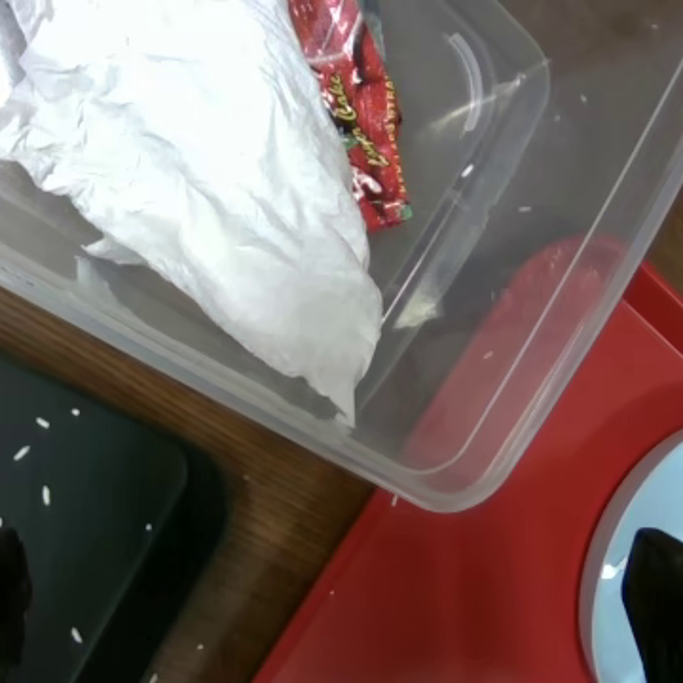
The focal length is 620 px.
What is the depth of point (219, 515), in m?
0.245
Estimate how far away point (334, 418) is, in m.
0.195
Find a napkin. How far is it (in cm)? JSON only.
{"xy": [215, 190], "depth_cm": 18.9}
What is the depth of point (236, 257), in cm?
18.9
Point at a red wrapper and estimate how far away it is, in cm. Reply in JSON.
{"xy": [359, 105], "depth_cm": 22.9}
